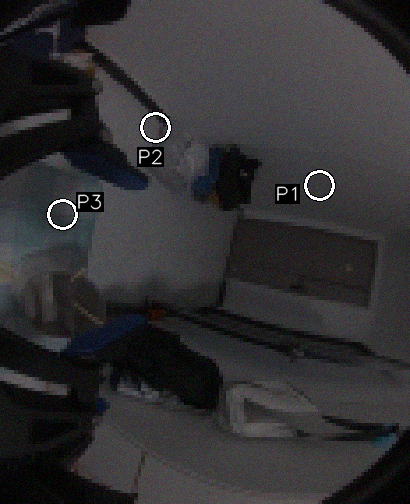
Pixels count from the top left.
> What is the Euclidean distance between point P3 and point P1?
Around 1.698 m.
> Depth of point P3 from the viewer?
Around 0.329 m.
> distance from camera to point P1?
Around 1.303 m.
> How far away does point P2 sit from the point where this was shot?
Around 1.011 m.
